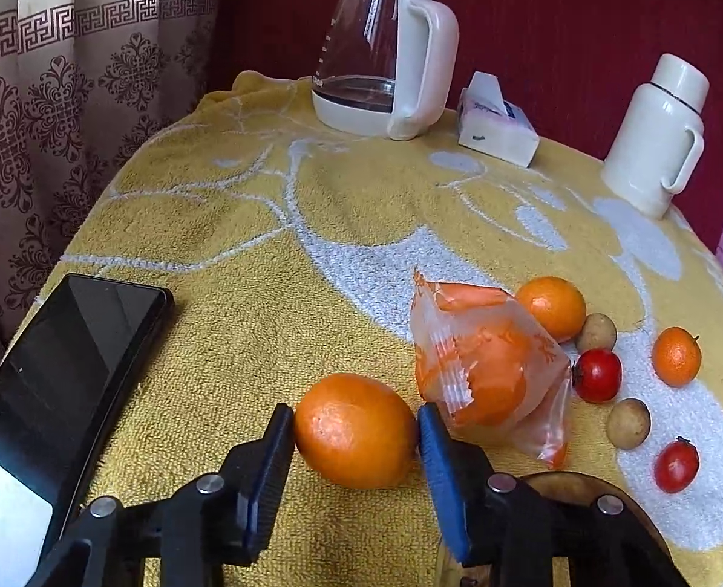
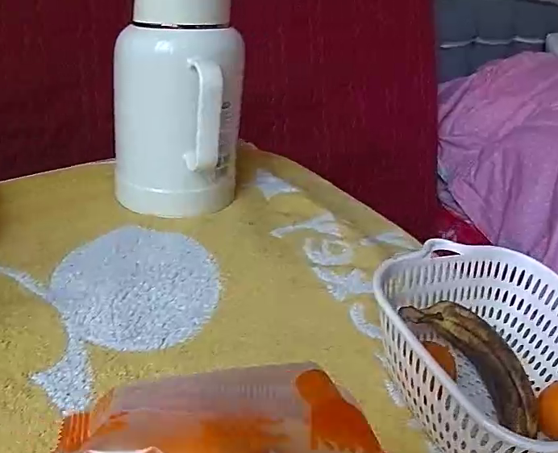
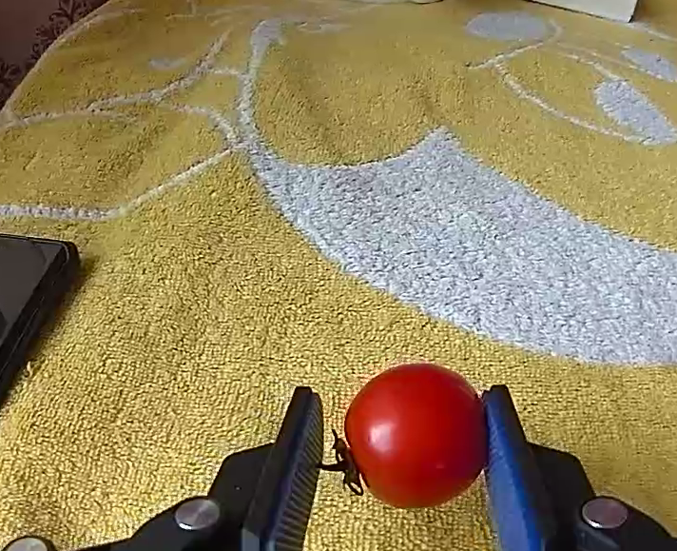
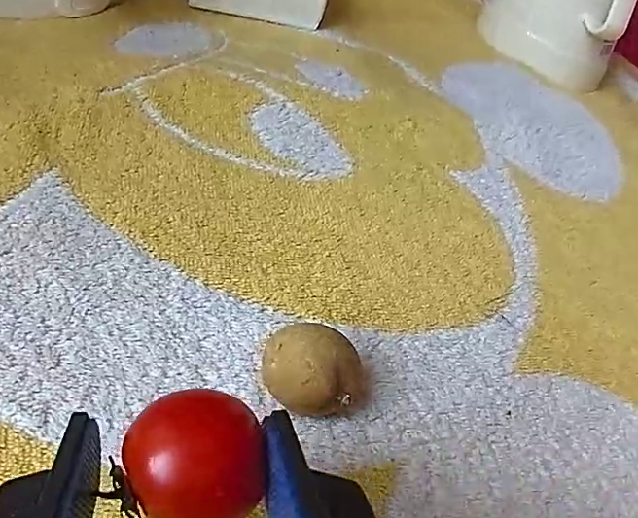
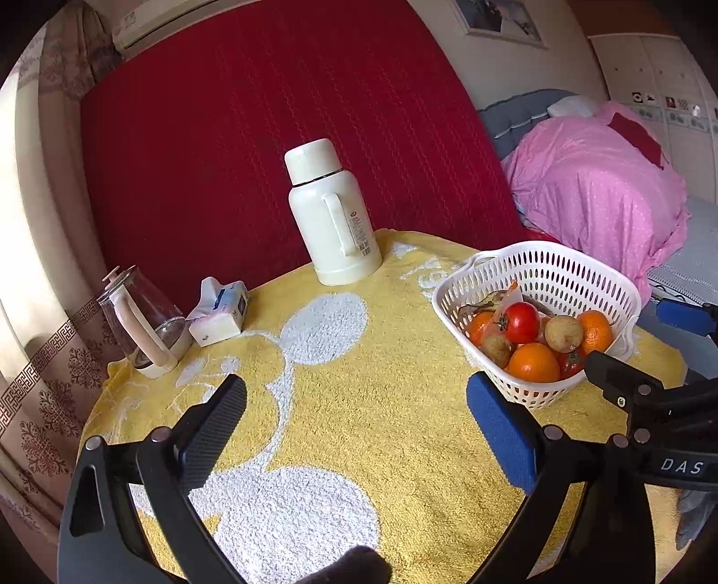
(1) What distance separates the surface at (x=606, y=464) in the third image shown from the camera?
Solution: ~0.151 m
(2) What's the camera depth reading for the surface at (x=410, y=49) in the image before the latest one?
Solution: ~0.401 m
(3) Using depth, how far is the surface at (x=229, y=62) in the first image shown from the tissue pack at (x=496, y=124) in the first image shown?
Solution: ~0.817 m
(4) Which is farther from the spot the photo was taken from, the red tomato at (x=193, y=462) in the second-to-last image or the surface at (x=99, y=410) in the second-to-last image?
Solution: the surface at (x=99, y=410) in the second-to-last image
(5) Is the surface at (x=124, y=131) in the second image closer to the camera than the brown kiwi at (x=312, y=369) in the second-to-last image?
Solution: no
